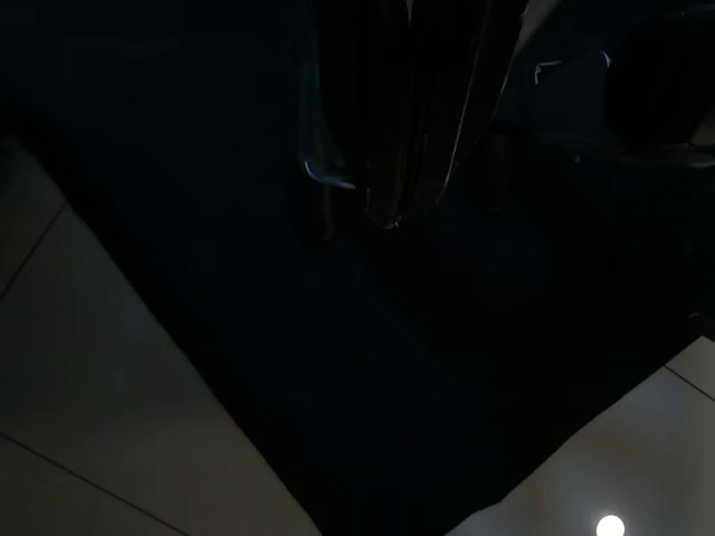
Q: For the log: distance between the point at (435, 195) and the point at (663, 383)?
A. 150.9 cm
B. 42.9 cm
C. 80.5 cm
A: C
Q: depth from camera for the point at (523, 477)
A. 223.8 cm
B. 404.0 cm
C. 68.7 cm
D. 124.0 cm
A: C
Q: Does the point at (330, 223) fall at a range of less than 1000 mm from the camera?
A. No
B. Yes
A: B
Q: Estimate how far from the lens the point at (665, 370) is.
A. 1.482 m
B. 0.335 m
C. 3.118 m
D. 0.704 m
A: D
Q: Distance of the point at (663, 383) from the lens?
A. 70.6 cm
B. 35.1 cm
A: A
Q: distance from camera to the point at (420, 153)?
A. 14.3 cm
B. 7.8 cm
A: B
